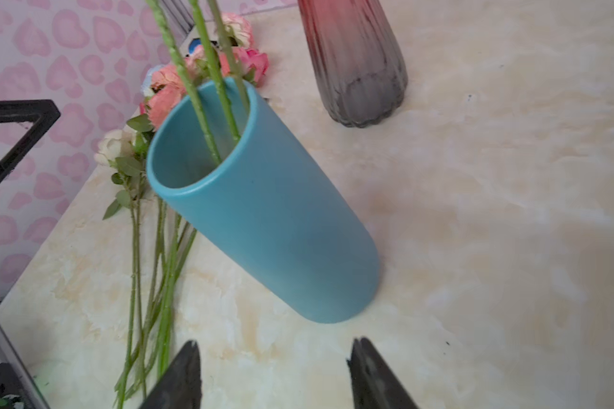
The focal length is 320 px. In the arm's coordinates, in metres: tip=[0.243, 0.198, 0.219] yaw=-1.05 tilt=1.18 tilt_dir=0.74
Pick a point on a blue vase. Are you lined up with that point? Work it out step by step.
Blue vase: at (265, 204)
Going straight down, the gripper lands at: (399, 404)
Offset right in the image ≈ -0.017 m
Offset up in the image ≈ 0.071 m
Image right, in the arm's axes = (cos(yaw), sin(yaw)) = (cos(-1.05), sin(-1.05)) = (0.498, -0.867)
Image up, in the arm's axes = (-sin(yaw), cos(yaw)) = (0.867, 0.498)
Move = offset right * image right + offset up * image up = -0.017 * (0.498, -0.867) + 0.071 * (0.867, 0.498) = (0.053, 0.050) m
Target = tip + move = (0.243, 0.198) + (0.053, 0.050) = (0.296, 0.248) m
Length of the move = sqrt(0.053^2 + 0.050^2) = 0.073 m
Lined up (within 0.02 m)? 0.073 >= 0.02, so no
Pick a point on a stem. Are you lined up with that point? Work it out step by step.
Stem: at (202, 116)
Going straight down, the gripper lands at: (399, 404)
Offset right in the image ≈ -0.045 m
Offset up in the image ≈ 0.122 m
Image right, in the arm's axes = (cos(yaw), sin(yaw)) = (cos(-1.05), sin(-1.05)) = (0.498, -0.867)
Image up, in the arm's axes = (-sin(yaw), cos(yaw)) = (0.867, 0.498)
Move = offset right * image right + offset up * image up = -0.045 * (0.498, -0.867) + 0.122 * (0.867, 0.498) = (0.083, 0.100) m
Target = tip + move = (0.243, 0.198) + (0.083, 0.100) = (0.326, 0.298) m
Length of the move = sqrt(0.083^2 + 0.100^2) = 0.130 m
Lined up (within 0.02 m)? 0.130 >= 0.02, so no
